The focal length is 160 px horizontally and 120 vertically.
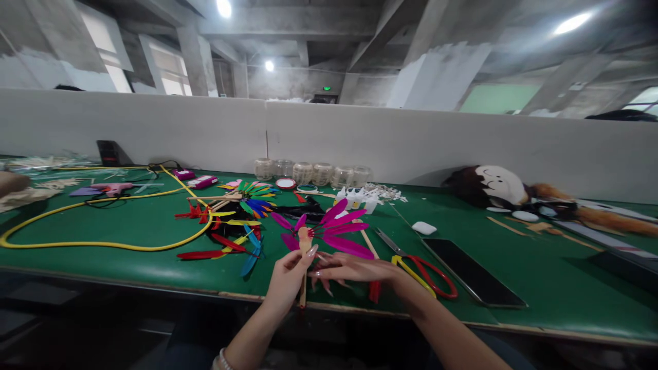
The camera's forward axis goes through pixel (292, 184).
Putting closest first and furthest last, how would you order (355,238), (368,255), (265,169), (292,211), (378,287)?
(368,255)
(378,287)
(355,238)
(292,211)
(265,169)

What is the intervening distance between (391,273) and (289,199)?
384 millimetres

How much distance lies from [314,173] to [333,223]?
447mm

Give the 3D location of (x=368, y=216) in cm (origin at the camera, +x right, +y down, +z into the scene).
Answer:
(24.0, 13.2, 50.7)

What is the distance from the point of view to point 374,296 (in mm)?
274

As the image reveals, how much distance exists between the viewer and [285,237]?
0.302 meters

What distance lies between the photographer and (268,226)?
1.410 ft

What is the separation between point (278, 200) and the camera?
1.826 feet

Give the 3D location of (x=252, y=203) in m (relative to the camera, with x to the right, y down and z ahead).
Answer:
(-0.124, 0.079, 0.512)

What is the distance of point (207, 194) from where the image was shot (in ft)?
1.941

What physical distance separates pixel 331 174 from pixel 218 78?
7.963 metres

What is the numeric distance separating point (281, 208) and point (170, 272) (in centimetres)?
30.4

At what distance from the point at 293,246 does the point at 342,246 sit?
0.102 m

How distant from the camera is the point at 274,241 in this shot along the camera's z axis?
14.95 inches

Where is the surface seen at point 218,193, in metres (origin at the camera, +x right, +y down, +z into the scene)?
(-0.273, 0.043, 0.599)

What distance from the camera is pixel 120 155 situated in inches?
30.01

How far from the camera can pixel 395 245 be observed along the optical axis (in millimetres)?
386

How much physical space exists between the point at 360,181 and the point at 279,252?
528 mm

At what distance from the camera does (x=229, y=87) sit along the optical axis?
639.4 centimetres

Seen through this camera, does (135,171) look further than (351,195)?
Yes

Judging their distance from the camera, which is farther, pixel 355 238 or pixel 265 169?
pixel 265 169

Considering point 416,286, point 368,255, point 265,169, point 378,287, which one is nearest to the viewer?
point 368,255
